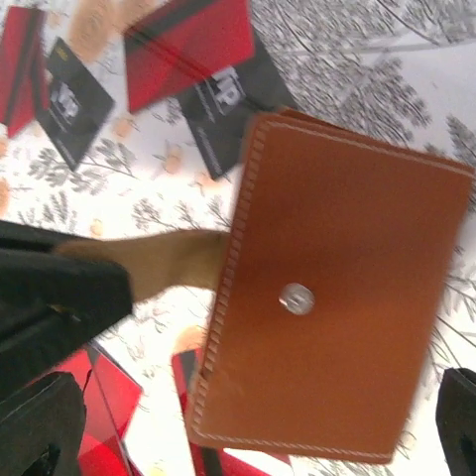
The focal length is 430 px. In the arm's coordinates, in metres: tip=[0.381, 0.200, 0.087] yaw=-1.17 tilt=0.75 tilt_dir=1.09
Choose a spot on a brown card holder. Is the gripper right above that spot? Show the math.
Brown card holder: at (351, 202)
Where the gripper would land: (345, 360)
Offset right in the image ≈ 0.008 m
Offset up in the image ≈ 0.049 m
Image right, in the arm's axes = (cos(yaw), sin(yaw)) = (cos(-1.17), sin(-1.17)) = (0.390, -0.921)
Image up, in the arm's axes = (-sin(yaw), cos(yaw)) = (0.921, 0.390)
Move = offset right × image right + offset up × image up = 0.008 × (0.390, -0.921) + 0.049 × (0.921, 0.390) = (0.048, 0.012) m
Target = tip + move = (0.381, 0.200) + (0.048, 0.012) = (0.429, 0.212) m
Length of the move = √(0.048² + 0.012²) = 0.049 m
Lined up (within 0.02 m)? 0.049 ≥ 0.02, so no
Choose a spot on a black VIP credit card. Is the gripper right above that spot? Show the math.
Black VIP credit card: at (70, 121)
Where the gripper would land: (345, 360)
Offset right in the image ≈ -0.190 m
Offset up in the image ≈ 0.131 m
Image right, in the arm's axes = (cos(yaw), sin(yaw)) = (cos(-1.17), sin(-1.17)) = (0.390, -0.921)
Image up, in the arm's axes = (-sin(yaw), cos(yaw)) = (0.921, 0.390)
Move = offset right × image right + offset up × image up = -0.190 × (0.390, -0.921) + 0.131 × (0.921, 0.390) = (0.047, 0.226) m
Target = tip + move = (0.381, 0.200) + (0.047, 0.226) = (0.428, 0.426) m
Length of the move = √(0.047² + 0.226²) = 0.231 m
Lined up (within 0.02 m)? 0.231 ≥ 0.02, so no
